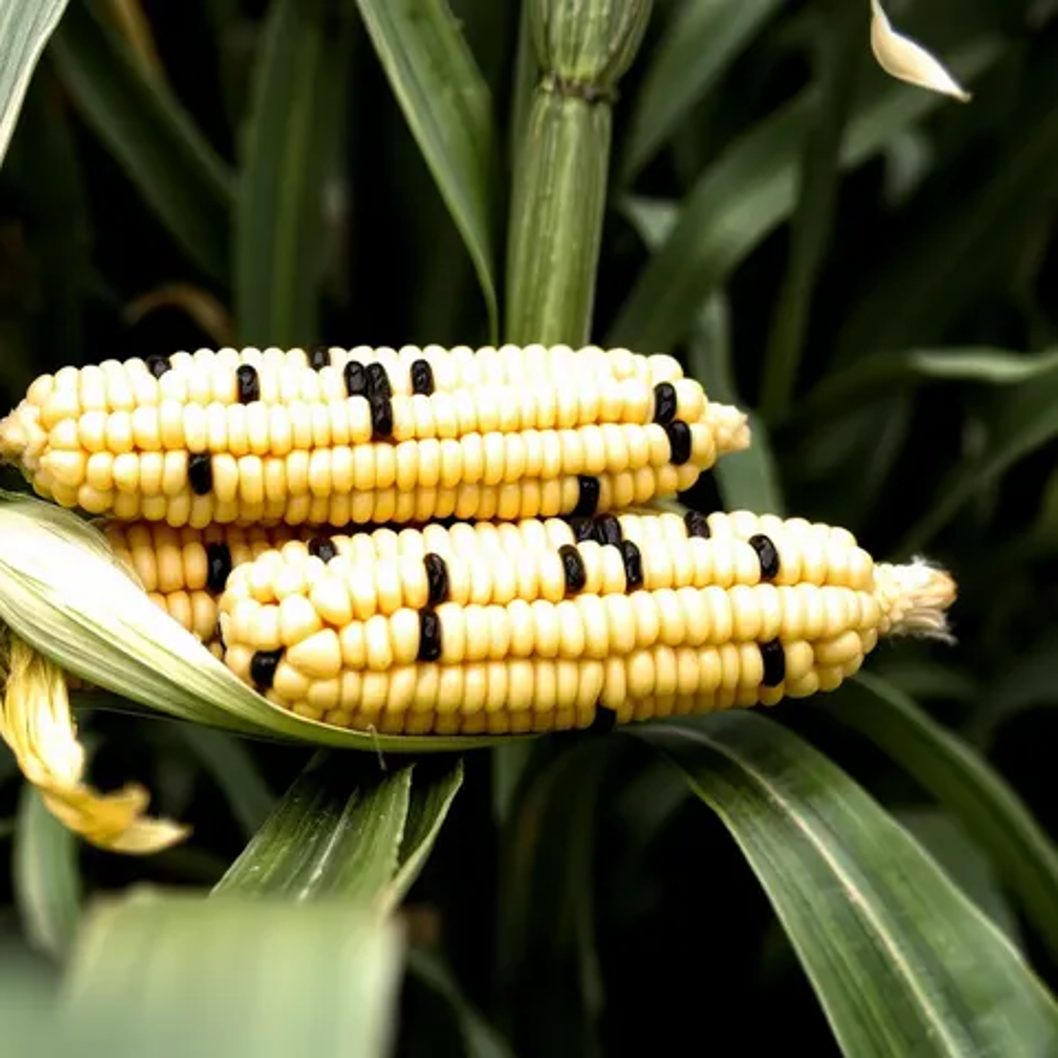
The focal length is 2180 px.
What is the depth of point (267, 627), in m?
0.491
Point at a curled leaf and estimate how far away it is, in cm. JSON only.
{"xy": [65, 757], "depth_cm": 48.6}
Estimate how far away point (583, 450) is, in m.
0.521
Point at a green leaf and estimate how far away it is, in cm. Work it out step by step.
Position in the image: (759, 199)
Endpoints: (609, 331), (992, 40)
Span in pixels = √((992 - 609)² + (331 - 40)²) = 481 px
Actual span ≈ 15.1 cm
Depth = focal length × actual span / span in pixels = 2180 × 15.1 / 481 = 68.4 cm
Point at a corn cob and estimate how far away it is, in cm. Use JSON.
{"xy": [369, 433], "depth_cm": 51.1}
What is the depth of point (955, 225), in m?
0.796
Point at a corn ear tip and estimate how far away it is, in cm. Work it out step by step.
Position in the image: (920, 598)
Endpoints: (902, 565), (942, 642)
Span in pixels = √((942 - 902)² + (642 - 565)²) = 87 px
Actual span ≈ 2.2 cm
Depth = focal length × actual span / span in pixels = 2180 × 2.2 / 87 = 55.1 cm
